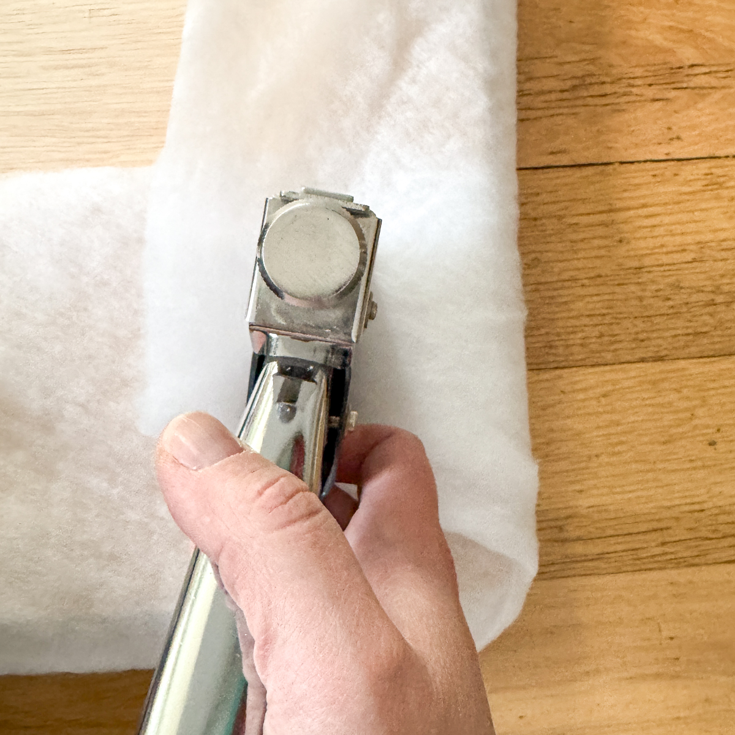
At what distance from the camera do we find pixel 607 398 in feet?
0.91

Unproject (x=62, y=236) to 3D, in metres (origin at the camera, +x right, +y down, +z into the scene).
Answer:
(-0.12, -0.05, 0.25)

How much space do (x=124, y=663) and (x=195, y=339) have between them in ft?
0.42

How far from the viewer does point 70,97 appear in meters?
0.27

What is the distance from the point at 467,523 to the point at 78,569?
0.49 feet

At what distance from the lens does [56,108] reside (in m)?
0.27

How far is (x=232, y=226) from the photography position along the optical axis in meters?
0.25

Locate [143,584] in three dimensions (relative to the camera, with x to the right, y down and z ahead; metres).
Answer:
(-0.08, 0.08, 0.25)

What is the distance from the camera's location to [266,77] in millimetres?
265

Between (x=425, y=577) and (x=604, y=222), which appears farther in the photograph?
(x=604, y=222)

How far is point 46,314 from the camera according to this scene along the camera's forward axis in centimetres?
25

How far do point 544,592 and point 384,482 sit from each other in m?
0.10

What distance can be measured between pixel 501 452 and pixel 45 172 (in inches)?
8.3

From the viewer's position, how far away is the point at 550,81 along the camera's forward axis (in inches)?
11.2

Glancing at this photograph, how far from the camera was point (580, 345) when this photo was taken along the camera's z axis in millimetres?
276

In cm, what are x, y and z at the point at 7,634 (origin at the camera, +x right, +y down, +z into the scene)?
(-14, 10, 25)

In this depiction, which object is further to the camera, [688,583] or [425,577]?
[688,583]

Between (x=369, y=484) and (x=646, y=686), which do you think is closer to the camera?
(x=369, y=484)

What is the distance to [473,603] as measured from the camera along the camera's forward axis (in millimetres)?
263

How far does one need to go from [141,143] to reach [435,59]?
0.12m

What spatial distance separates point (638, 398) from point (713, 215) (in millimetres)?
86
